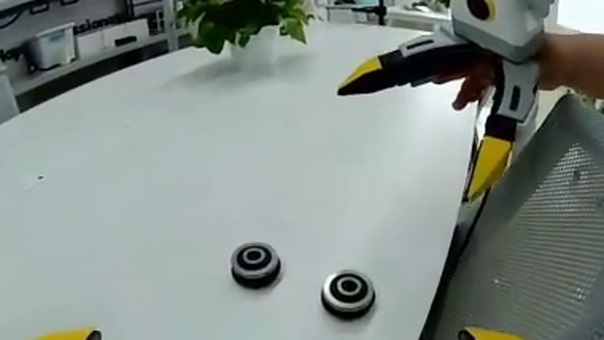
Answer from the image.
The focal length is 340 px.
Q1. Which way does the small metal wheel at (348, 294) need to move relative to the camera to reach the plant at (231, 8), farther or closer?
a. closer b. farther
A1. b. farther

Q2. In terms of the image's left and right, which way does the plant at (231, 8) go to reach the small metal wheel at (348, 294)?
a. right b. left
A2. a. right

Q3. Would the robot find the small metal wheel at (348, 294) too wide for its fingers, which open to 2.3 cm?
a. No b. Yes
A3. b. Yes

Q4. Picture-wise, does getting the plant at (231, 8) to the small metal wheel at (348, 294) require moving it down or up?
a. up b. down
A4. b. down

